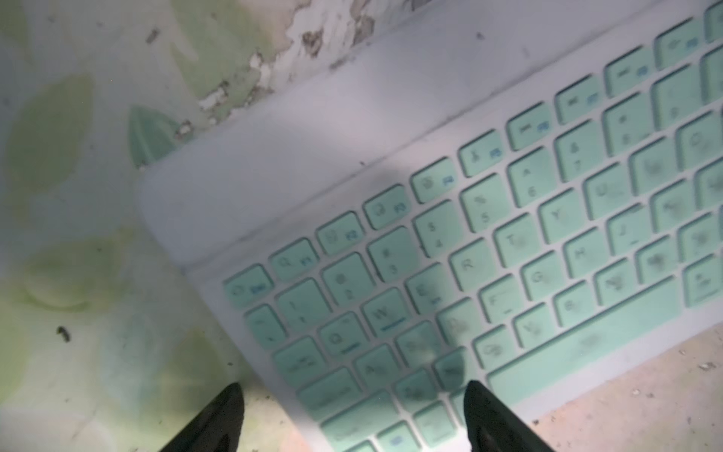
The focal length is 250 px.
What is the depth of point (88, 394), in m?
0.091
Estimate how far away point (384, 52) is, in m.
0.076
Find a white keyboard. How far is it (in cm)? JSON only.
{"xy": [508, 253], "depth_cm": 9.2}
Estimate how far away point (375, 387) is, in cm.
9.9
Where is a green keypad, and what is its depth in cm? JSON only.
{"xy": [438, 226], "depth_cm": 8.8}
